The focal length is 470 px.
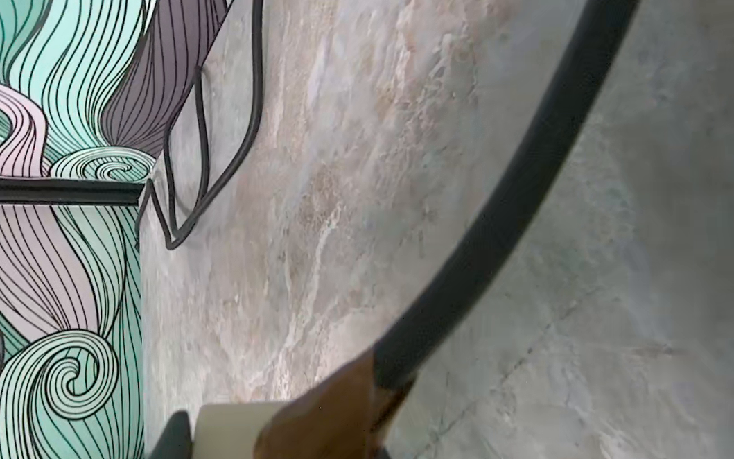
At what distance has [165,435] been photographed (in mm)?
84

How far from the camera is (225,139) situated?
0.36 m

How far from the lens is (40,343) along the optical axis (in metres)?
0.60

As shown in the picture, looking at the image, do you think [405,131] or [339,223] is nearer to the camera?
[405,131]

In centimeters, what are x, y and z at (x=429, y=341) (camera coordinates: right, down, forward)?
(0.9, 1.6, 8.1)

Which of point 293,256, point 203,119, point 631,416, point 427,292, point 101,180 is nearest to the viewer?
point 427,292

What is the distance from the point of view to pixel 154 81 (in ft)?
1.60

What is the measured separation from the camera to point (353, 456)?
77 mm

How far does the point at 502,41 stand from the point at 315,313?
0.15 m

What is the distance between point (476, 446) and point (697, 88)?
0.11 metres

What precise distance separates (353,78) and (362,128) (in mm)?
26

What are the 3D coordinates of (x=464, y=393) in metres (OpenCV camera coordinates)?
(0.029, 0.050, 0.174)

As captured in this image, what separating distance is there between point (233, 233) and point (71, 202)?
49.2cm

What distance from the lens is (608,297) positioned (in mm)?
138

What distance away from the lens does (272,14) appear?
0.964 feet

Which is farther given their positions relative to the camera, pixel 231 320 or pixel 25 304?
pixel 25 304

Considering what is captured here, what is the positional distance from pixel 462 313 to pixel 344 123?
15.9cm

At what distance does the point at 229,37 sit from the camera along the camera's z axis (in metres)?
0.36

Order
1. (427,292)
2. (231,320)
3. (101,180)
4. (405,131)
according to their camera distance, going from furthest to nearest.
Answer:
(101,180) > (231,320) > (405,131) > (427,292)

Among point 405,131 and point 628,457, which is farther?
point 405,131

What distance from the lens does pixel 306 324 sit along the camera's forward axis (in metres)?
0.25

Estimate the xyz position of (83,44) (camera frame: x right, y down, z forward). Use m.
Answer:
(-0.286, -0.174, 0.408)

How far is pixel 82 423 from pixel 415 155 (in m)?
0.66
